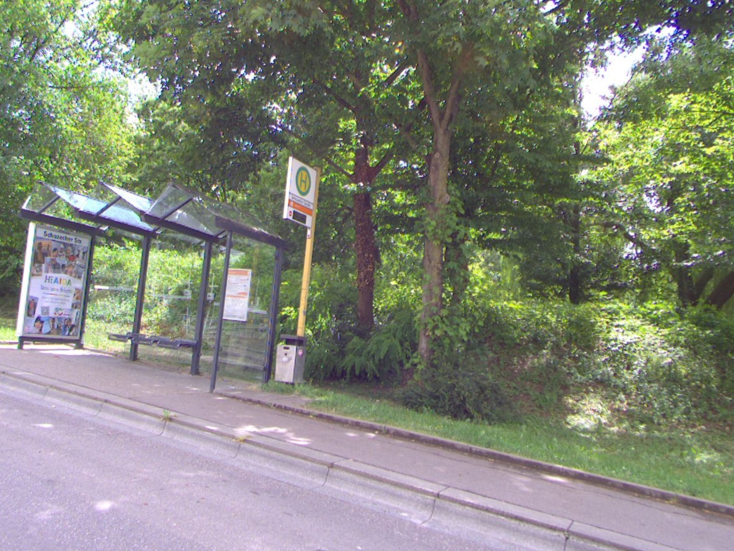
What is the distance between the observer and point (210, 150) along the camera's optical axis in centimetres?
1282

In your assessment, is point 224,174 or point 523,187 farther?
point 224,174

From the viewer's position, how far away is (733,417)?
1033cm

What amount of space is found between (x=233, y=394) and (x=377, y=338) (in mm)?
5088

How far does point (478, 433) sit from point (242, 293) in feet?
15.0

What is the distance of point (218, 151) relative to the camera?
42.5 ft

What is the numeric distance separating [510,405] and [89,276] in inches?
323

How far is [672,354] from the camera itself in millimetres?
12478

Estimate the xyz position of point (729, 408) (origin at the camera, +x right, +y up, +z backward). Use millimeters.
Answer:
(6016, -2145, -10762)

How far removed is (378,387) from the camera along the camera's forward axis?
1190cm

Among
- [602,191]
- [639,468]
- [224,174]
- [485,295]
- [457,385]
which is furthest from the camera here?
[485,295]

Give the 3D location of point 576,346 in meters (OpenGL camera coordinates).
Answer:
(4.37, -1.44, -13.32)

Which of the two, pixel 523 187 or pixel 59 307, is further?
pixel 523 187

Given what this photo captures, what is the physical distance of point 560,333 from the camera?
45.5 ft

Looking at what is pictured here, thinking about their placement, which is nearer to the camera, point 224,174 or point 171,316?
point 224,174

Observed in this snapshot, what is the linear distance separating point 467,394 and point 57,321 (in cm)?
763

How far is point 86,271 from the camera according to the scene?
1163 centimetres

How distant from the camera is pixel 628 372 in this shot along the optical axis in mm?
12097

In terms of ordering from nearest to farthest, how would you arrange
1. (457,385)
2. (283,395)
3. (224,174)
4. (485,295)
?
(283,395), (457,385), (224,174), (485,295)

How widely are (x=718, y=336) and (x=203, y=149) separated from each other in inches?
439

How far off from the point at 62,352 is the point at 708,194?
1250 cm

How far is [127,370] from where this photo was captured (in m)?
9.68

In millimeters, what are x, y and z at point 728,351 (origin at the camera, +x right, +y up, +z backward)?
(7130, -1480, -12847)
